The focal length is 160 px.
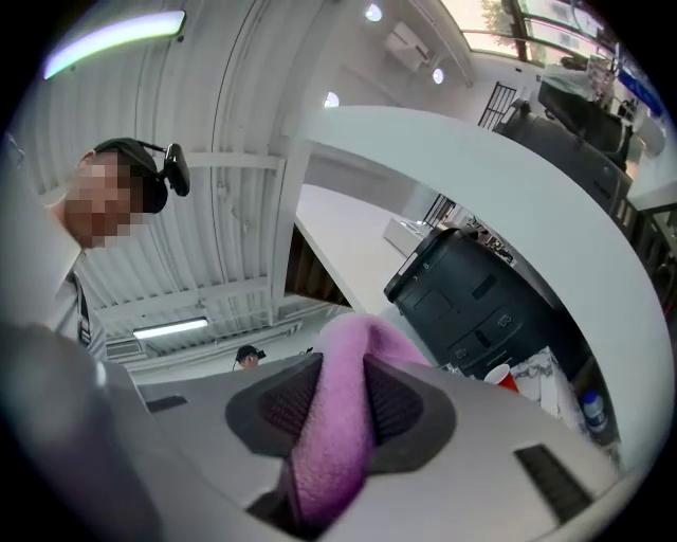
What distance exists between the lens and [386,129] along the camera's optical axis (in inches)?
16.51

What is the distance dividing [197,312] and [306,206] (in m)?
2.02

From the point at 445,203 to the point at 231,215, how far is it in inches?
228.30

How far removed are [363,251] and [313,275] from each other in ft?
3.99

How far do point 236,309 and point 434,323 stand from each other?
2.94m

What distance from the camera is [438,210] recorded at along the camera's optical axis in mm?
4749

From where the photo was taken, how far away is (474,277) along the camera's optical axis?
539mm

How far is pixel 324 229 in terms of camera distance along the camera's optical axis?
1.58 metres

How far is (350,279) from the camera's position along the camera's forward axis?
1.15 meters

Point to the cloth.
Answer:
(345, 413)

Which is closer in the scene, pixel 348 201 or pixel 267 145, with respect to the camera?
pixel 267 145

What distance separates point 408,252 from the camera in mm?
1722

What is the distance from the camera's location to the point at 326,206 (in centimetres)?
208.0

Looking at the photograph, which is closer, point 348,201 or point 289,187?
point 289,187

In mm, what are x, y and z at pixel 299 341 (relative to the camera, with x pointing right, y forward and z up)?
(-975, 3443, -1498)

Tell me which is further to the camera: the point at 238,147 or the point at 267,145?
the point at 267,145

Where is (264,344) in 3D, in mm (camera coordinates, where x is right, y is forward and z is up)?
(-1687, 3128, -1495)

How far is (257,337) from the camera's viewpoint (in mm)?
2970
